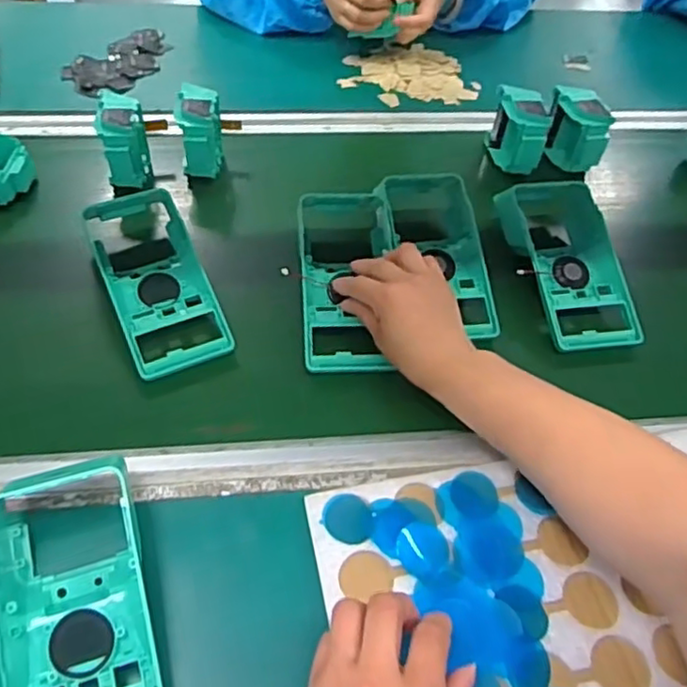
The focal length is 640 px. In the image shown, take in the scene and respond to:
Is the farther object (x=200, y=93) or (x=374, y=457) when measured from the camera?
(x=200, y=93)

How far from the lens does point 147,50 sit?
850 millimetres

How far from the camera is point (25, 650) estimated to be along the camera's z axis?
36.2 cm

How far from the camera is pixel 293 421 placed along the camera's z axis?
1.646ft

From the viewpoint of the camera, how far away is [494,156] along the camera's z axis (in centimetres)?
73.1

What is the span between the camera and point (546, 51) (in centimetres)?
103.4

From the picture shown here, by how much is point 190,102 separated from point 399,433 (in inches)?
15.80

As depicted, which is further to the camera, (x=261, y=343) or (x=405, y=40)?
(x=405, y=40)

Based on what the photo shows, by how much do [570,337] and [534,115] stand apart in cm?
26.3

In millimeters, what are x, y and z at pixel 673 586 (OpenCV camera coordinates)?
(182, 134, 363)

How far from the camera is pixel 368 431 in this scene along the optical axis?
503 millimetres

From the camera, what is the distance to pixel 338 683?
31.5cm

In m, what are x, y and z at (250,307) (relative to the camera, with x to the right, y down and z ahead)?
(-0.082, -0.032, 0.555)

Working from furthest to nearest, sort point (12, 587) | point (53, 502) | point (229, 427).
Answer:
1. point (229, 427)
2. point (53, 502)
3. point (12, 587)

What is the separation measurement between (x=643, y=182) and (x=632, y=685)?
1.969 feet

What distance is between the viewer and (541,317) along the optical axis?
22.98 inches

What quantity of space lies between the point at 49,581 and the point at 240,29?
815 mm

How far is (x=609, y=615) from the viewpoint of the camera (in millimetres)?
420

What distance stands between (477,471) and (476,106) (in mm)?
531

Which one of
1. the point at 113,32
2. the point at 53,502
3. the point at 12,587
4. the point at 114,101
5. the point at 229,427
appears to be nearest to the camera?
the point at 12,587

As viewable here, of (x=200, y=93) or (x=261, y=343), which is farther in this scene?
(x=200, y=93)

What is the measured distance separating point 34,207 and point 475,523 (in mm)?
525

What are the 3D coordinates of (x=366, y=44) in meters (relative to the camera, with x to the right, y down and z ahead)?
(0.034, -0.432, 0.907)
